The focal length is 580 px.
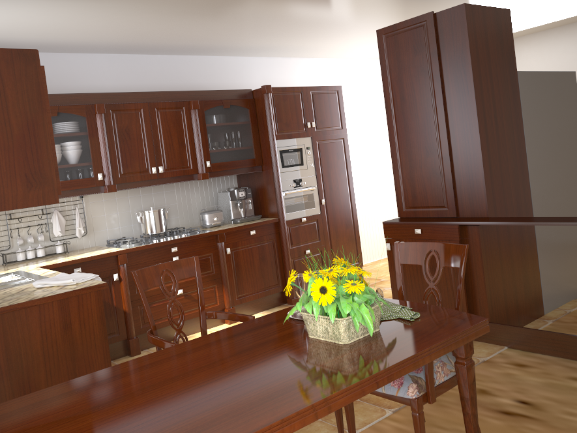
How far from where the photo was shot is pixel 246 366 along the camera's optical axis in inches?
66.0

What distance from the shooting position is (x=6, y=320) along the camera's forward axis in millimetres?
2712

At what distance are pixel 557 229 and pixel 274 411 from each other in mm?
3665

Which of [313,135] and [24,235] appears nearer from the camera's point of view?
[24,235]

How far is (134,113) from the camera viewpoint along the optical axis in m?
4.57

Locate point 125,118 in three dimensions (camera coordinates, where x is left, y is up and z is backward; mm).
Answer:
(1299, 781, -4523)

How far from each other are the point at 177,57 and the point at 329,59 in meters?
2.01

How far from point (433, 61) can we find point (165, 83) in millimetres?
2539

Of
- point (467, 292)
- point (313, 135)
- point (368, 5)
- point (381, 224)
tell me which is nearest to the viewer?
point (467, 292)

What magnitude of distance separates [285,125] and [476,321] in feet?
12.6

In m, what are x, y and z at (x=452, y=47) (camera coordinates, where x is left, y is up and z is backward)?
(-1.08, 1.12, -3.77)

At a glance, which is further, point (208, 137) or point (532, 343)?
point (208, 137)

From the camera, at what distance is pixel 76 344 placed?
9.60 ft

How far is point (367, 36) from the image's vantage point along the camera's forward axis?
222 inches

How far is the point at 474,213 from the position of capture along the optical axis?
386 cm

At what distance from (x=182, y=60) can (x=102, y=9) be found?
177cm

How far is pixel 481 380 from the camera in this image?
3.27m

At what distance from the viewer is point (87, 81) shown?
15.7ft

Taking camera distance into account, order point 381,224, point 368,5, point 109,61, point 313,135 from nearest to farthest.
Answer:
point 368,5
point 109,61
point 313,135
point 381,224

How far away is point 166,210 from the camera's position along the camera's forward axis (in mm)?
5269

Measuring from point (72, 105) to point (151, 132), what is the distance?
26.2 inches

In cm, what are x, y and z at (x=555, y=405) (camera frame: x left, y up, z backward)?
(-129, -91, -288)

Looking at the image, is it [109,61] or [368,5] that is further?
[109,61]
